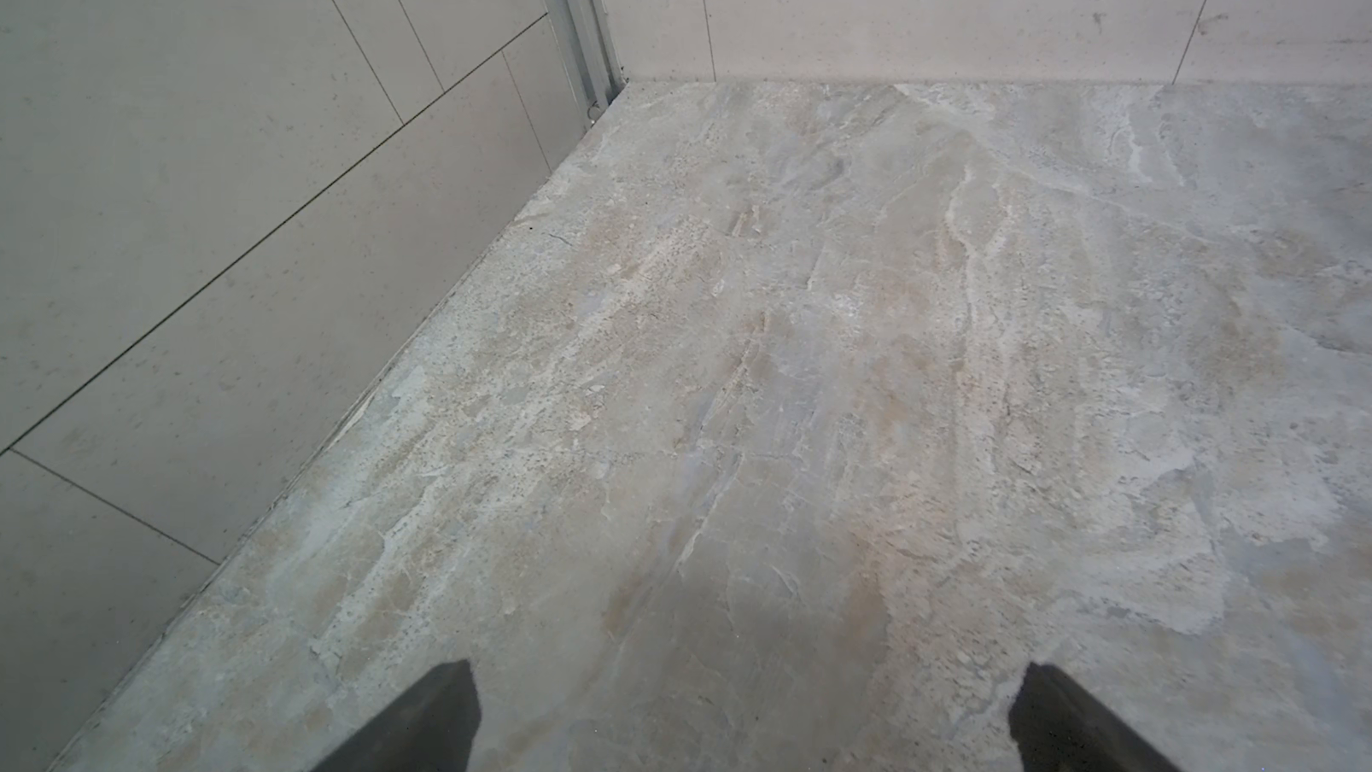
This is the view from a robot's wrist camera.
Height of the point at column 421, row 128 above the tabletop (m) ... 0.043
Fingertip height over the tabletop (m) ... 0.070
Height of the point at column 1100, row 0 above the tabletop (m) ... 0.032
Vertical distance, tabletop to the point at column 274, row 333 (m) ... 0.016
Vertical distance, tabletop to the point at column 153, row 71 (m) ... 0.114
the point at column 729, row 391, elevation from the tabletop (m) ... 0.000
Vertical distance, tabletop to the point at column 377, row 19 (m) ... 0.093
